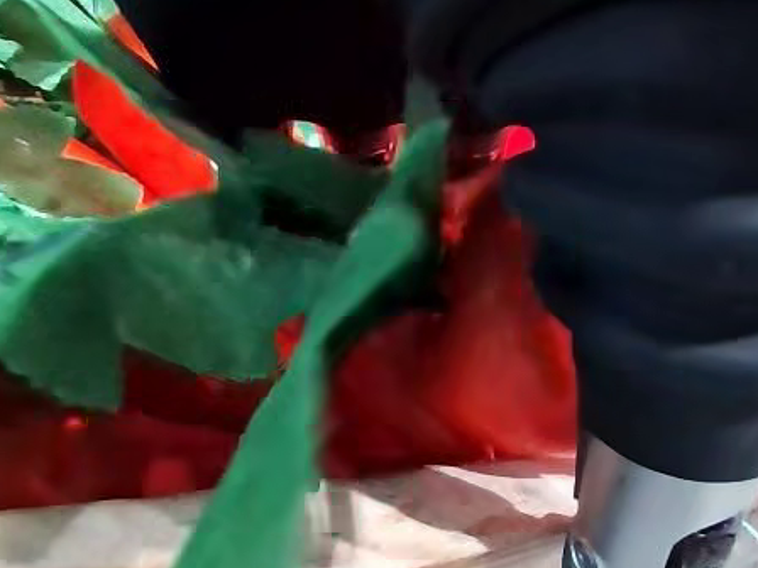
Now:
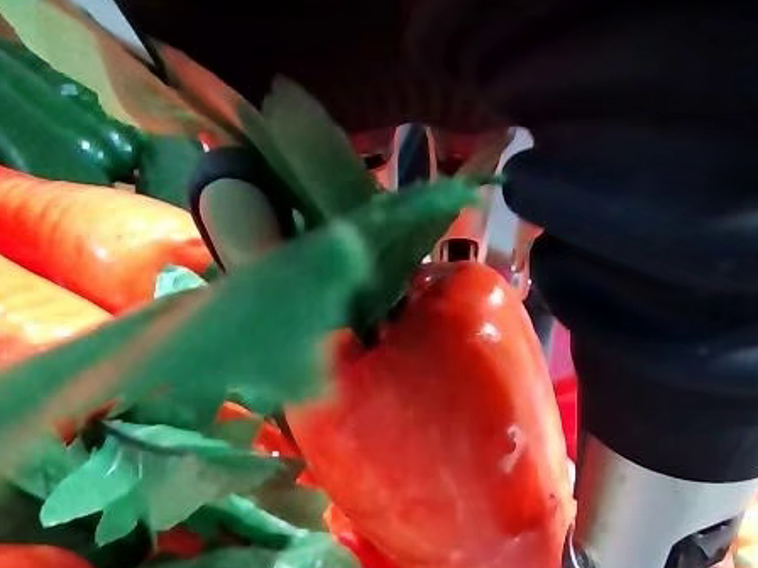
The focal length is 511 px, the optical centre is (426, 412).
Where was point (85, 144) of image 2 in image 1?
out of view
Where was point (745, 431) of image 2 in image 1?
on the gripper
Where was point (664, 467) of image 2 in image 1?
on the gripper
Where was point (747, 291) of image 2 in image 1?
on the gripper
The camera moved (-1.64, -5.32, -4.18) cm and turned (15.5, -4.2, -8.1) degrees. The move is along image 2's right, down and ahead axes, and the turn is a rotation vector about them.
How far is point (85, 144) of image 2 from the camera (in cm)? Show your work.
Same point in image 1: out of view, so can't triangulate
Depth: about 33.3 cm
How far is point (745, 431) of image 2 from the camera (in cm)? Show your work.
Same point in image 1: it moves with the camera, so can't triangulate
Depth: about 6.5 cm
